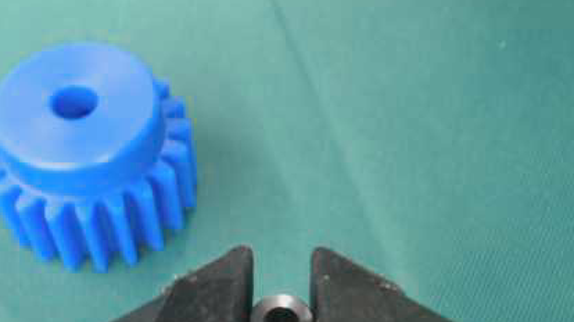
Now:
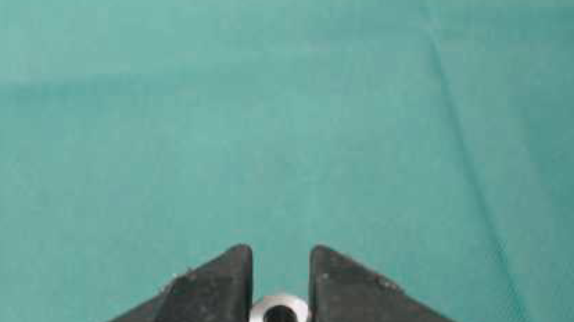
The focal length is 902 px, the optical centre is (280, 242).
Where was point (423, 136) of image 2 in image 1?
out of view
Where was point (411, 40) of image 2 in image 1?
out of view
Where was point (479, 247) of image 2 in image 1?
[262, 8]
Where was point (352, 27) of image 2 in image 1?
out of view
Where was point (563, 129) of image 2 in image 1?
out of view
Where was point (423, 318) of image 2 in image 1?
on the gripper
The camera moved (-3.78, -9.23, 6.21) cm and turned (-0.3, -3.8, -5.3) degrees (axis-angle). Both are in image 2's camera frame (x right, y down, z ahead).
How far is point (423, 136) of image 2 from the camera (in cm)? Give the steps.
In image 1: out of view, so can't triangulate
Estimated depth: about 30.7 cm
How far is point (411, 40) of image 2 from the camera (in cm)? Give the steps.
In image 1: out of view, so can't triangulate
Estimated depth: about 33.1 cm
